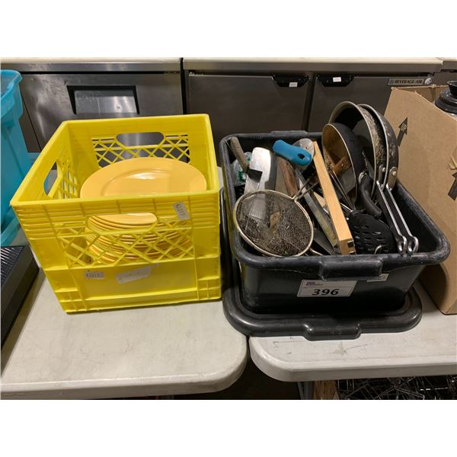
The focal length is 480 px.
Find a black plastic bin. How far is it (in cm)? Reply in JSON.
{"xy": [340, 270], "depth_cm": 79.5}
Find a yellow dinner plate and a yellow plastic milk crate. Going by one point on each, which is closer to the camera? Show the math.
Yellow dinner plate: at (142, 183), depth ≈ 97.1 cm
Yellow plastic milk crate: at (171, 213), depth ≈ 80.9 cm
Comparison: 80.9 < 97.1
Answer: yellow plastic milk crate
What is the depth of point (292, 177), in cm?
97.9
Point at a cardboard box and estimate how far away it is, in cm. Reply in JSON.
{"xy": [429, 174], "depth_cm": 92.9}
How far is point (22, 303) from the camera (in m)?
0.93
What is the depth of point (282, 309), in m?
0.90
